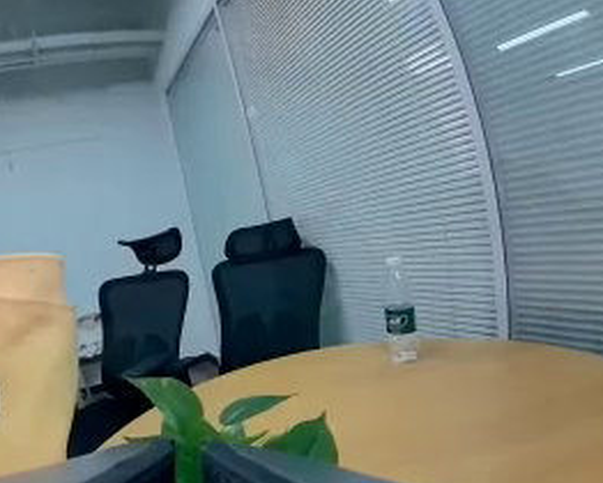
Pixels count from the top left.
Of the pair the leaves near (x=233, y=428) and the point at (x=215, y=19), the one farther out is the point at (x=215, y=19).
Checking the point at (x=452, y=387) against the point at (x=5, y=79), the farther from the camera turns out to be the point at (x=5, y=79).
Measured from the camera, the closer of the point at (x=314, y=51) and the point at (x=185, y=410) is the point at (x=185, y=410).
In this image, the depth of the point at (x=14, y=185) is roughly 2.05 m.
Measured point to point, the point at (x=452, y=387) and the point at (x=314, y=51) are 1.26 m apart.
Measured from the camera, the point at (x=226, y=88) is 1.92 m away.
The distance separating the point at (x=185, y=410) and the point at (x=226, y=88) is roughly 1.99 m.
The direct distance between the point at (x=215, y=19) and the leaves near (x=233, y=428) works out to 2.19 m.
